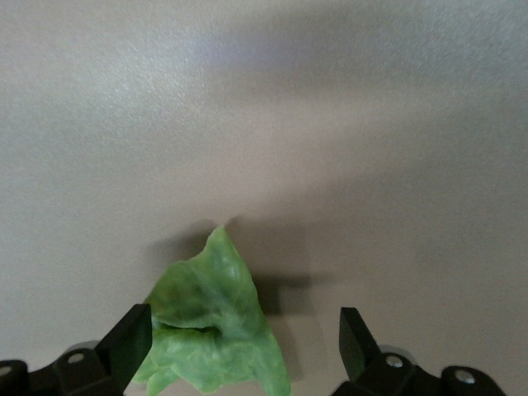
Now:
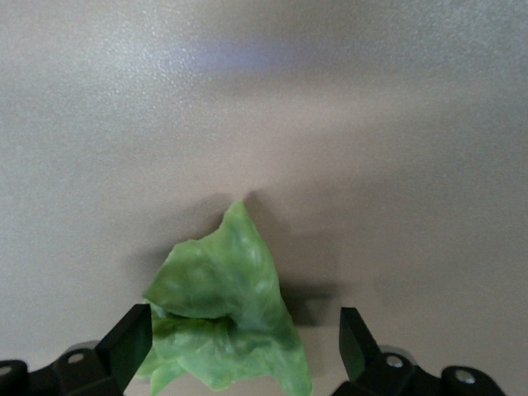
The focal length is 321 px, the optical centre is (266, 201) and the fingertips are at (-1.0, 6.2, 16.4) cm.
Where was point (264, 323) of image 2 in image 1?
[244, 331]
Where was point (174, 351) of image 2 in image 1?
[167, 358]
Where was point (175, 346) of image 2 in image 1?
[168, 353]
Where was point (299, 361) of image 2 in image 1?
[277, 365]
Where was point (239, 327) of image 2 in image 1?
[224, 335]
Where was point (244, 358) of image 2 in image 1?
[229, 363]
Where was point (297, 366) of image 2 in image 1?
[276, 370]
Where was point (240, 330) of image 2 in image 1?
[225, 338]
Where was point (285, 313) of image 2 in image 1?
[263, 321]
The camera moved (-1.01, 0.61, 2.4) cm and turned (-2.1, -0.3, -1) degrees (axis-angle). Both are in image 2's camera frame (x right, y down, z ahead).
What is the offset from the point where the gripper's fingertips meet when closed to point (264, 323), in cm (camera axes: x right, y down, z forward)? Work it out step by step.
In image 1: (244, 331)
Lens distortion: small
Without the rotation = (244, 331) rotated by (2.1, 0.3, 1) degrees = (244, 317)
Disparity in x = 244 − 264 = -20 px
Pixels from centre = 244 − 266 = -22 px
Depth = (focal length × move right − pixels from centre × move ahead) / disparity = (321 × (-1.01) − (-22) × 2.4) / (-20) = (-324.21 − (-52.8)) / (-20) = -271.41 / (-20) = 13.6 cm
Right of the camera = (x − centre x) × depth / focal length = (264 − 266) × 13.6 / 321 = -0.1 cm
Down from the camera = (y − centre y) × depth / focal length = (323 − 201) × 13.6 / 321 = 5.2 cm
Offset = (right, down, depth) − fingertips = (-0.1, 5.2, 13.6) − (-1.0, 6.2, 16.4) = (0.9, -1.0, -2.8) cm
Between the fingers? maybe
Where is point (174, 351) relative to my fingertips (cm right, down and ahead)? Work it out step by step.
In image 1: (167, 358)
Lens distortion: small
Without the rotation = (167, 358) rotated by (2.1, 0.3, 1) degrees = (168, 342)
Disparity in y = 342 − 351 = -9 px, too small to triangulate
Depth ≈ 15.4 cm
Right of the camera = (x − centre x) × depth / focal length = (174 − 266) × 15.4 / 321 = -4.4 cm
Down from the camera = (y − centre y) × depth / focal length = (351 − 201) × 15.4 / 321 = 7.2 cm
Offset = (right, down, depth) − fingertips = (-4.4, 7.2, 15.4) − (-1.0, 6.2, 16.4) = (-3.4, 1.0, -1.0) cm
Between the fingers? maybe
